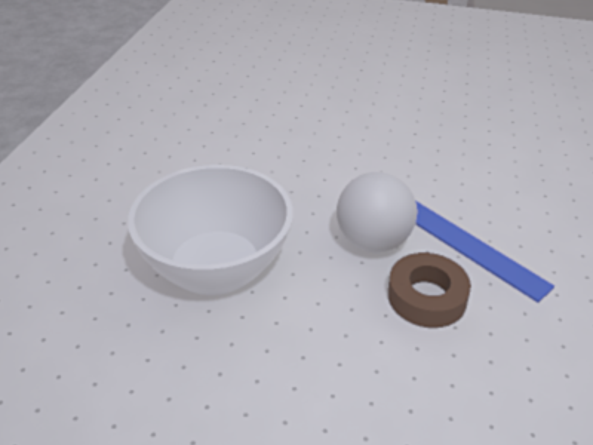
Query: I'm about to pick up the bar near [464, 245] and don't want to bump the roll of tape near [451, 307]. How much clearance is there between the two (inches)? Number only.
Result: 1
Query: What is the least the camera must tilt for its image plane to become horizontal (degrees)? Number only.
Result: 50
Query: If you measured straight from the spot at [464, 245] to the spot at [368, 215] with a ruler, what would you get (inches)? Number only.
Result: 4
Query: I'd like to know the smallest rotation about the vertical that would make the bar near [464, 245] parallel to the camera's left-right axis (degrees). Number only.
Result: 48
